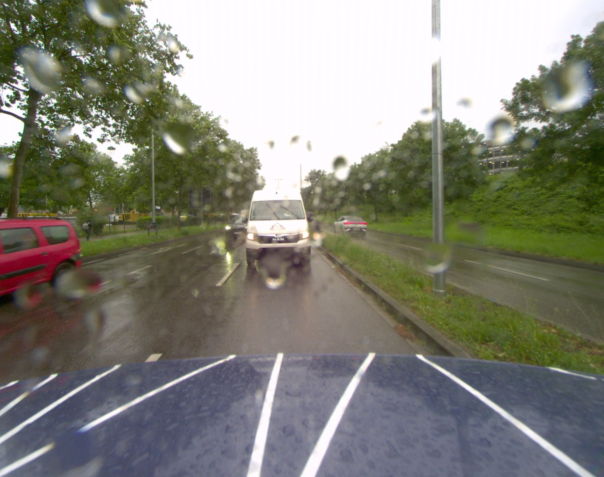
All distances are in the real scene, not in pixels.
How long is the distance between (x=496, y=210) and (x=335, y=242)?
21791 millimetres

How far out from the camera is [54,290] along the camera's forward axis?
5659 mm

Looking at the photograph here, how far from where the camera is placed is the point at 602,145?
926 cm

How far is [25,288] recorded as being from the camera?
498 cm

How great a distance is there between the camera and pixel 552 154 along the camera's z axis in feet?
37.0

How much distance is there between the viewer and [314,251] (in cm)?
1246

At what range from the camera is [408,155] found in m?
23.9

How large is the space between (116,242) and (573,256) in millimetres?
21569

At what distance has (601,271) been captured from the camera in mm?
9072

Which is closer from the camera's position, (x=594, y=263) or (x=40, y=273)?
(x=40, y=273)

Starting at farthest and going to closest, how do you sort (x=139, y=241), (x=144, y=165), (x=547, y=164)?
(x=144, y=165)
(x=139, y=241)
(x=547, y=164)

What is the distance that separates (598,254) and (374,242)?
350 inches

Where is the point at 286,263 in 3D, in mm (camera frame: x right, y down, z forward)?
(-573, 830, 9101)

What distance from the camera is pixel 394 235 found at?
24096 mm

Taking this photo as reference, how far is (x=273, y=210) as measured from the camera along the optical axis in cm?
989

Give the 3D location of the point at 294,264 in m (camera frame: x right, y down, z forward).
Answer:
(-0.27, 0.72, 7.81)

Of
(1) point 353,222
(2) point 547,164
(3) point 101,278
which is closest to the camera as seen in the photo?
(3) point 101,278

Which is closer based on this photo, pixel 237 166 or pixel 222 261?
pixel 222 261

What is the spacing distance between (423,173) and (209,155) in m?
18.6

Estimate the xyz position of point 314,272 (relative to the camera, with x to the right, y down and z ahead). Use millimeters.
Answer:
(311, 960, 7860)

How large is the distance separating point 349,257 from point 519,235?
44.8ft

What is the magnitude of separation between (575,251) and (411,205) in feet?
121

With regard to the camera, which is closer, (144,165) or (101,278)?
(101,278)
